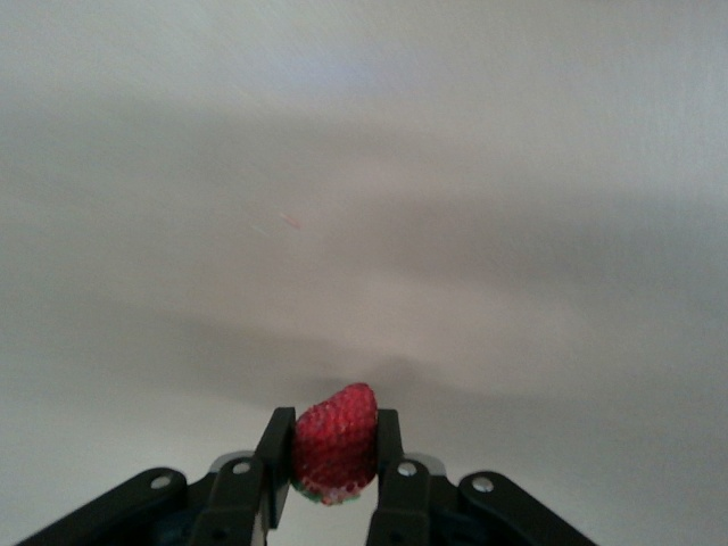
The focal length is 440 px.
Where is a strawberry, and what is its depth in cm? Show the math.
Position in the image: (334, 438)
Edges: (334, 395), (334, 503)
Size in the image = 503 − 395 = 108 px
Real size ≈ 3.2 cm
Depth = focal length × real size / size in the image = 440 × 3.2 / 108 = 13.0 cm
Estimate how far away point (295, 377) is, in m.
0.188
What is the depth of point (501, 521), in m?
0.095
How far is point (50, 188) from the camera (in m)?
0.171
